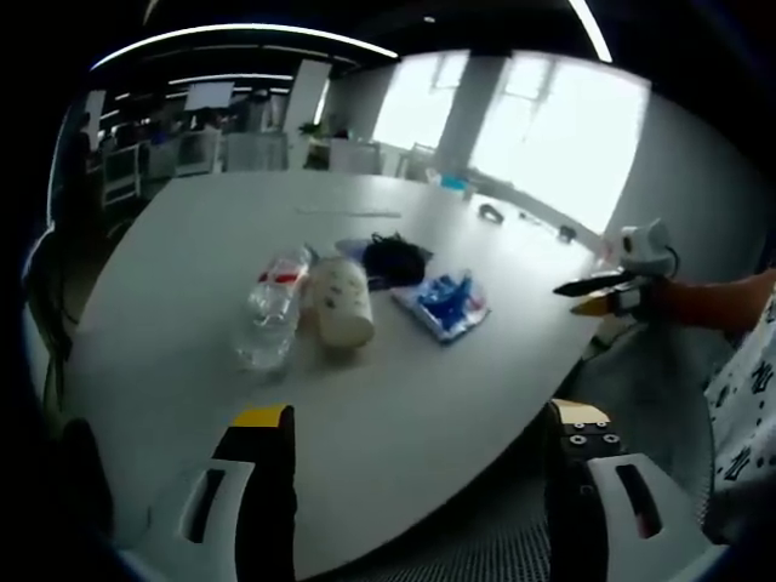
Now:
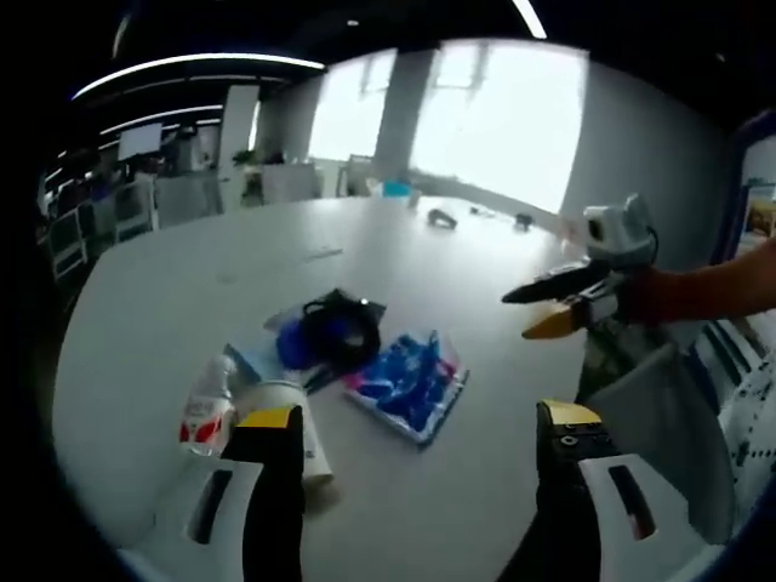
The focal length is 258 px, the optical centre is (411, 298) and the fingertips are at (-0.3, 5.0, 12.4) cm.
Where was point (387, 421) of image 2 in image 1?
[421, 319]
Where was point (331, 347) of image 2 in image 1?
[386, 267]
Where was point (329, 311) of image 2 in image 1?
[388, 244]
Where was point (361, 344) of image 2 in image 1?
[411, 271]
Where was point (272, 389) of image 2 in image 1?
[344, 262]
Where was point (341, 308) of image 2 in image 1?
[398, 245]
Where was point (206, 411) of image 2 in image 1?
[288, 267]
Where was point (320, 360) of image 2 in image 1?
[376, 274]
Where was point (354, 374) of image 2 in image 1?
[401, 288]
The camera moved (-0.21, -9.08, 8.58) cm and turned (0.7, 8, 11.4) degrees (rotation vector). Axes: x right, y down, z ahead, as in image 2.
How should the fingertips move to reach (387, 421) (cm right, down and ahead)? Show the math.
In image 1: (421, 319)
Lens distortion: too large to triangulate
Estimated depth ≈ 24.5 cm
Right of the camera ≈ -2.6 cm
Down from the camera ≈ 12.8 cm
From the fingertips = (right, down, depth) - fingertips = (-2.6, 12.8, 24.5) - (-0.3, 5.0, 12.4) = (-2.3, 7.8, 12.1) cm
Would the fingertips close on that exact spot? no
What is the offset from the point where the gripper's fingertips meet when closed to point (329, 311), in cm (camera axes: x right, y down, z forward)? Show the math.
In image 1: (388, 244)
Lens distortion: small
With the camera's turn undone = (388, 244) rotated by (-0.7, -8, -11.4) degrees = (341, 255)
Parallax in y = 255 - 311 = -56 px
Pixels from centre = 255 - 298 = -43 px
Depth = (focal length · move down - pixels from centre · move ahead) / parallax = (258 · (-9.08) - (-43) · 8.58) / (-56) = (-2342.64 - (-368.94)) / (-56) = -1973.7 / (-56) = 35.2 cm
Right of the camera ≈ -11.7 cm
Down from the camera ≈ 1.8 cm
From the fingertips = (right, down, depth) - fingertips = (-11.7, 1.8, 35.2) - (-0.3, 5.0, 12.4) = (-11.4, -3.2, 22.8) cm
Would the fingertips close on that exact spot? no
